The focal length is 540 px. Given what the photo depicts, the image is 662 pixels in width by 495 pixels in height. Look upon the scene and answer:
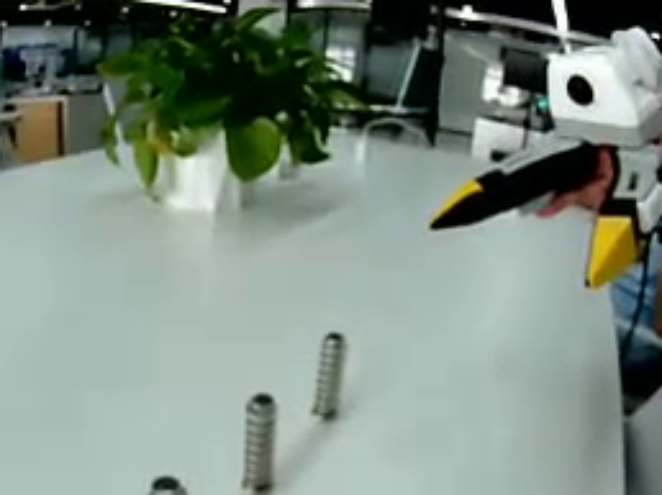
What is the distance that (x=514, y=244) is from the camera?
0.822 metres

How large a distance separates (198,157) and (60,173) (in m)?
0.467

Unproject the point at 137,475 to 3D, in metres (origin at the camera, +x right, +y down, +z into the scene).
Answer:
(-0.105, 0.122, 0.262)

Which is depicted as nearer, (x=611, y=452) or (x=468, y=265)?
(x=611, y=452)

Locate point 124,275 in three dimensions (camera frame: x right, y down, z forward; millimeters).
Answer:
(-210, 24, 529)

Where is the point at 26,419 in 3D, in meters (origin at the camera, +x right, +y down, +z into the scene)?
(-0.192, 0.102, 0.292)

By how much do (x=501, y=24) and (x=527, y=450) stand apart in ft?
20.780

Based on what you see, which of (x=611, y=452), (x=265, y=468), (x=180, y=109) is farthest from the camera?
(x=180, y=109)

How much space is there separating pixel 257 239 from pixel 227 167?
5.31 inches

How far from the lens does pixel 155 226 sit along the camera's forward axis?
69.6 centimetres

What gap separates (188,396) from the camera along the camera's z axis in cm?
34.2

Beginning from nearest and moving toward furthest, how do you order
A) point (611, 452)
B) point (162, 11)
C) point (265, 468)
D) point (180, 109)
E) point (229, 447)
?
point (265, 468), point (229, 447), point (611, 452), point (180, 109), point (162, 11)

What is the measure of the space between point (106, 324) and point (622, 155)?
417 mm

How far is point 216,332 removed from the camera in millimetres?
433

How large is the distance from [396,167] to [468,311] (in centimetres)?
86.5

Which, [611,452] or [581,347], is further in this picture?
[581,347]

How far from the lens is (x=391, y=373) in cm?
40.3

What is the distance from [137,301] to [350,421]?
242mm

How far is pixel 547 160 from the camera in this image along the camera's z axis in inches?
14.24

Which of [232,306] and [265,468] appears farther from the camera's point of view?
[232,306]

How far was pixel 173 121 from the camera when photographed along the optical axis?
695mm

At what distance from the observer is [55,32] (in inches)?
222.41

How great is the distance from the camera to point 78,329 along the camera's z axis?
412mm
